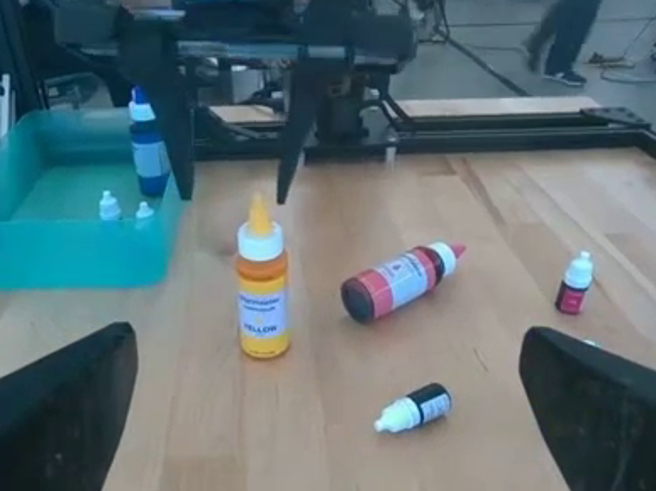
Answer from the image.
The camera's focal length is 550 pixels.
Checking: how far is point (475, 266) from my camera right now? About 48.0 cm
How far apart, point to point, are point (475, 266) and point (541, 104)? About 42.0 cm
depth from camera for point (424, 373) About 37.1 cm
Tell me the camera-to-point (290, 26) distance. About 28.6 cm
